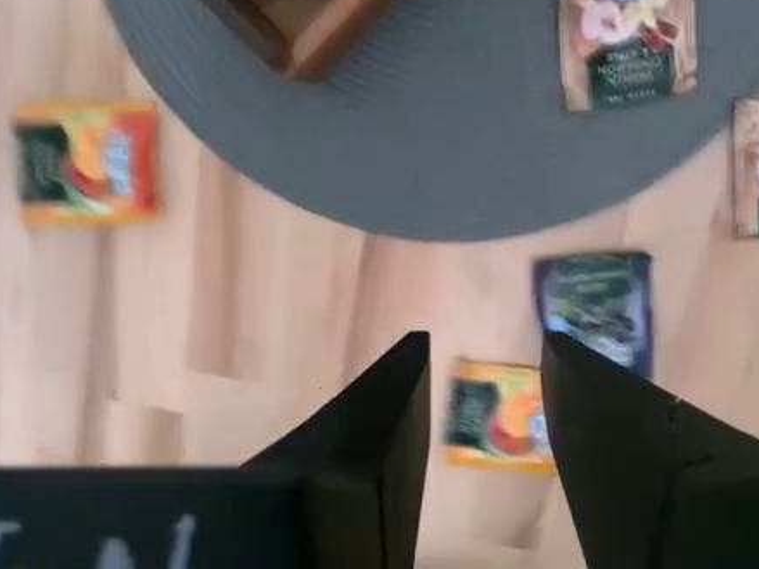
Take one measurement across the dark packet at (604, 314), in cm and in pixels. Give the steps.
True size ≈ 6.2 cm
Opposite edges: (540, 316), (651, 313)
Apparent size = √((651 − 540)² + (316 − 313)²) = 111 px
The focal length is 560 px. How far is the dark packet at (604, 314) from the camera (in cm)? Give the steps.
Depth = focal length × true size ÷ apparent size = 560 × 6.2 ÷ 111 = 31.3 cm
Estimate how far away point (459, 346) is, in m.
0.324
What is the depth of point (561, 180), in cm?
29.6
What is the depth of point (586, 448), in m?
0.080
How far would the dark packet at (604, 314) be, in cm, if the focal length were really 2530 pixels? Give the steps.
Depth = focal length × true size ÷ apparent size = 2530 × 6.2 ÷ 111 = 141.3 cm
